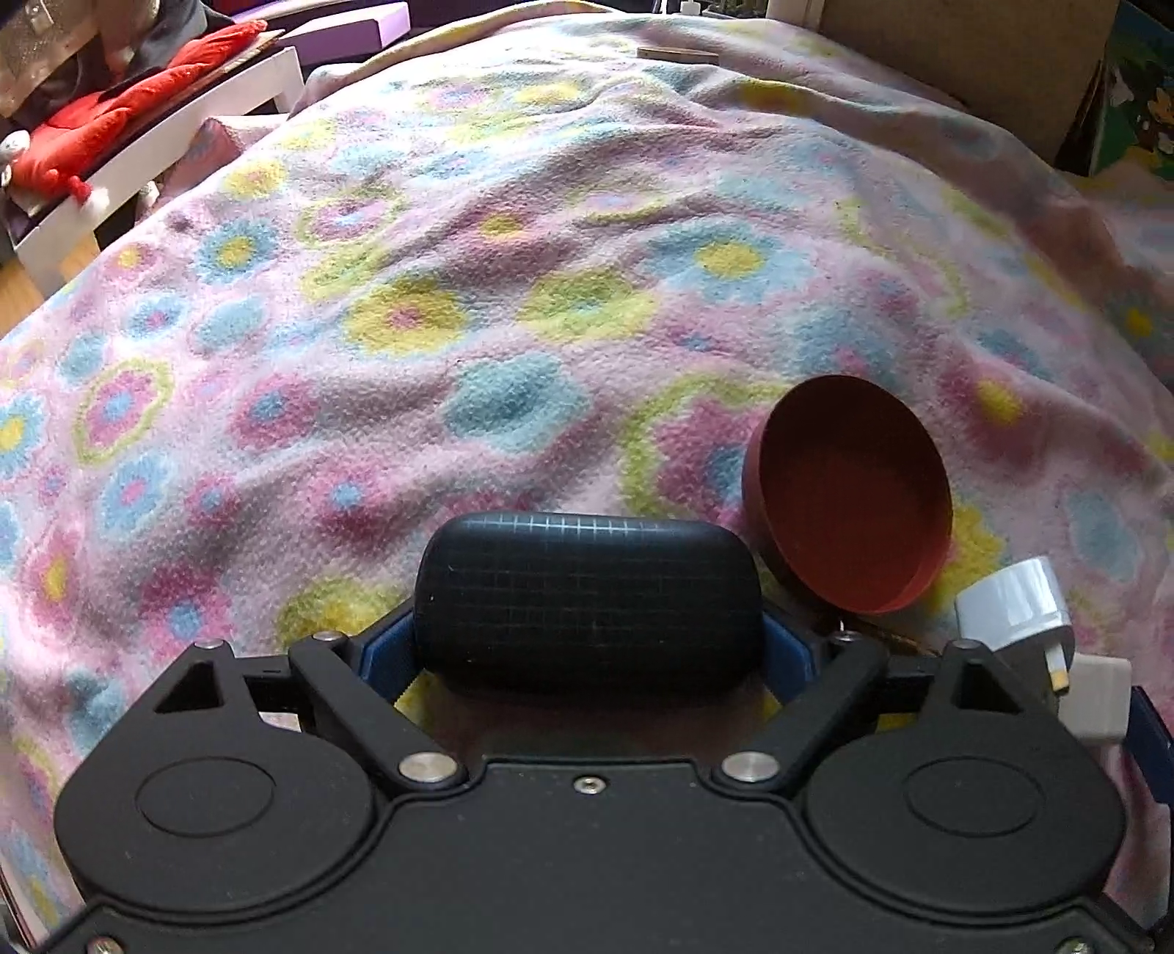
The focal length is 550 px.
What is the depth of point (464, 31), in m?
0.455
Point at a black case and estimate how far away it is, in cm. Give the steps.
Pixel: (587, 594)
Endpoints: (414, 602), (760, 612)
Apparent size = √((760 − 414)² + (612 − 602)²) = 346 px
Physical size ≈ 8.0 cm
Distance = focal length × physical size ÷ apparent size = 550 × 8.0 ÷ 346 = 12.7 cm
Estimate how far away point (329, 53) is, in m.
0.659
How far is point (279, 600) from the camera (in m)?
0.149
